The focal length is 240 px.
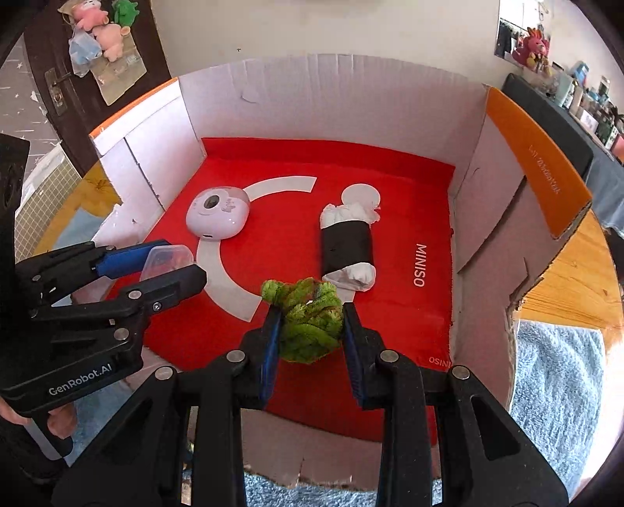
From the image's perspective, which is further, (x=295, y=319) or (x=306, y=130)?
(x=306, y=130)

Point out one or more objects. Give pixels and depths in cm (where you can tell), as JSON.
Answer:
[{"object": "blue towel", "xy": [558, 390]}, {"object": "cardboard box", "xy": [538, 163]}, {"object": "clear box", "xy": [166, 259]}, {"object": "fuzzy green scrunchie", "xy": [310, 321], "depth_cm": 10.1}]

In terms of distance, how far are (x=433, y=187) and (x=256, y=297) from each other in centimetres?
17.2

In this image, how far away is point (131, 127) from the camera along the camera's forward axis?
142 millimetres

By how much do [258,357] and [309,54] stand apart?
199 mm

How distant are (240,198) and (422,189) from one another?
0.15 metres

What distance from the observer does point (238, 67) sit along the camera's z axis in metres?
0.16

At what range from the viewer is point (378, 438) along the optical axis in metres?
0.09

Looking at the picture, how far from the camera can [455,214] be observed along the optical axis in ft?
0.56

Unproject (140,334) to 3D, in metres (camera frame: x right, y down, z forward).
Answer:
(-0.074, 0.037, 0.081)

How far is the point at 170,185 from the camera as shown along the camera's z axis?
20.9 cm

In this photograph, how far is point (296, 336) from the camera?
0.10 m

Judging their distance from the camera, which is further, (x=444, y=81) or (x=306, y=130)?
(x=306, y=130)

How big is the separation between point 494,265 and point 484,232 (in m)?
0.03

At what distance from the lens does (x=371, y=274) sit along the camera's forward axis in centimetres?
13.4

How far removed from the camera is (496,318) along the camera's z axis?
9.0 centimetres

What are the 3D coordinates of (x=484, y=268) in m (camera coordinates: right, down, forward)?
(0.104, 0.011, 0.116)

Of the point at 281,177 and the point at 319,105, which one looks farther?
the point at 281,177
